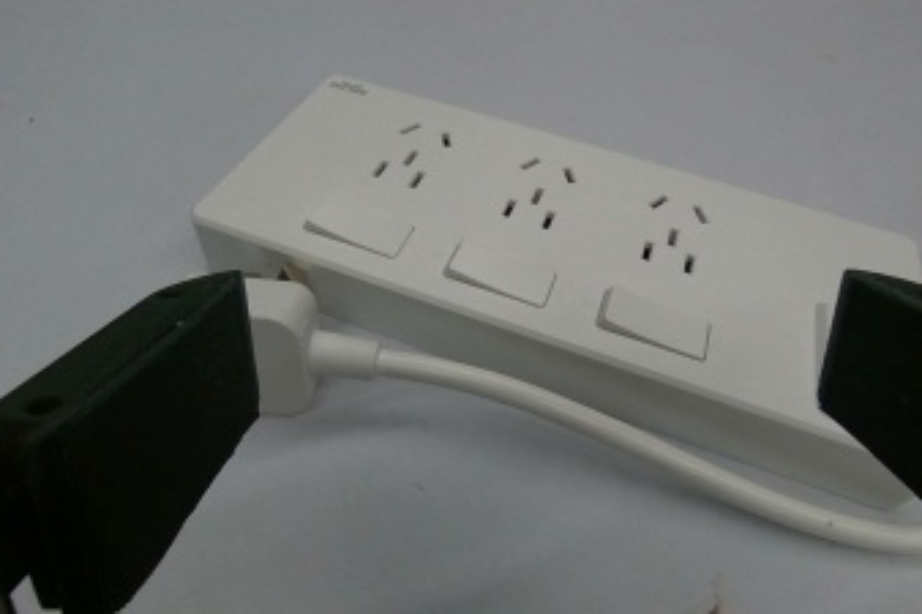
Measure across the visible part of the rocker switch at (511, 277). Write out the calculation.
True span ≈ 2.9 cm
Opposite edges: (453, 256), (550, 291)
Apparent span = √((550 - 453)² + (291 - 256)²) = 103 px
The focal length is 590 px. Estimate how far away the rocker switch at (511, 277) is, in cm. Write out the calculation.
Distance from the camera = focal length × true span / apparent span = 590 × 2.9 / 103 = 16.6 cm
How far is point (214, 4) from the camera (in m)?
0.296
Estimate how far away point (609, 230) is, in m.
0.182
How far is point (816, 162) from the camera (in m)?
0.255
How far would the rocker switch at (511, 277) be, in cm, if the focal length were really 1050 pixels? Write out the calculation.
Distance from the camera = focal length × true span / apparent span = 1050 × 2.9 / 103 = 29.6 cm
